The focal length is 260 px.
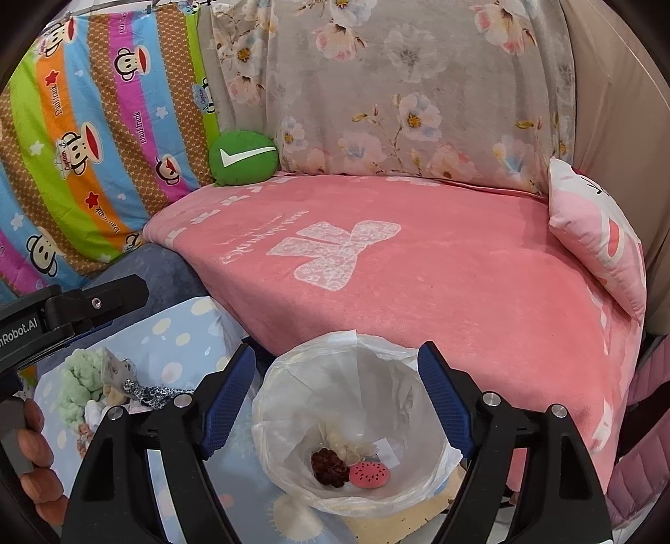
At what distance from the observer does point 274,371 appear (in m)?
0.331

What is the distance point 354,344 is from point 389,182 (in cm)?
67.1

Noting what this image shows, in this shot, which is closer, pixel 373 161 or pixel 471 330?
pixel 471 330

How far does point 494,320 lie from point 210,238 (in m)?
0.688

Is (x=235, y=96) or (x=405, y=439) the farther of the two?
(x=235, y=96)

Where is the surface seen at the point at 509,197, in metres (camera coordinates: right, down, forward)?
(0.542, -0.264, 0.653)

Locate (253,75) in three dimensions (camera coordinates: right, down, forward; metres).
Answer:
(-0.373, -0.923, 0.843)

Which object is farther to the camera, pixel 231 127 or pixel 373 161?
pixel 231 127

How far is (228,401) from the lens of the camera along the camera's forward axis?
8.7cm

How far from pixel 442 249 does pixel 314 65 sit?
0.842 metres

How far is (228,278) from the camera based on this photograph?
54.2cm

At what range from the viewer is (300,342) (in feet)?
1.557

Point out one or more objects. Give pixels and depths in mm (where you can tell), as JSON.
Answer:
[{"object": "clear plastic bag", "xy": [272, 402]}, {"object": "dark red velvet scrunchie", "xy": [330, 467], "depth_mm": 365}, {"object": "pink strawberry plush", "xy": [369, 475], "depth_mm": 362}]

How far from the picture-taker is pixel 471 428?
65 millimetres

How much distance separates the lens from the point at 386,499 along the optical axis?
0.184 meters

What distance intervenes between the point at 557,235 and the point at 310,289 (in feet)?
1.698

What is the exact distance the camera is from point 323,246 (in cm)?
54.1

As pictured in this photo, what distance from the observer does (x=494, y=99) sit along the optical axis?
1.695 feet
